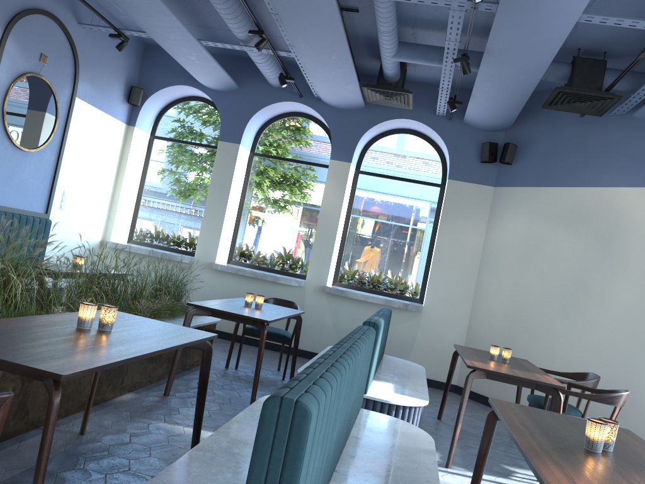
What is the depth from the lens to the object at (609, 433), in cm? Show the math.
Opposite edges: (609, 418), (603, 450)
Physical size parallel to the image plane ≈ 13.1 cm
Apparent size = sqrt((609 - 603)^2 + (450 - 418)^2) = 33 px
Focal length ≈ 560 px
Depth = focal length * physical size / apparent size = 560 * 13.1 / 33 = 222.3 cm
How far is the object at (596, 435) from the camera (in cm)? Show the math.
Opposite edges: (598, 418), (592, 451)
Physical size parallel to the image plane ≈ 13.5 cm
Apparent size = sqrt((598 - 592)^2 + (451 - 418)^2) = 34 px
Depth = focal length * physical size / apparent size = 560 * 13.5 / 34 = 222.4 cm
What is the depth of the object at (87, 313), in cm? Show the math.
Opposite edges: (89, 302), (85, 329)
Physical size parallel to the image plane ≈ 12.9 cm
Apparent size = sqrt((89 - 85)^2 + (329 - 302)^2) = 27 px
Depth = focal length * physical size / apparent size = 560 * 12.9 / 27 = 267.6 cm
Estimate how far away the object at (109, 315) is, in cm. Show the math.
Opposite edges: (110, 304), (105, 330)
Physical size parallel to the image plane ≈ 12.9 cm
Apparent size = sqrt((110 - 105)^2 + (330 - 304)^2) = 26 px
Depth = focal length * physical size / apparent size = 560 * 12.9 / 26 = 277.8 cm
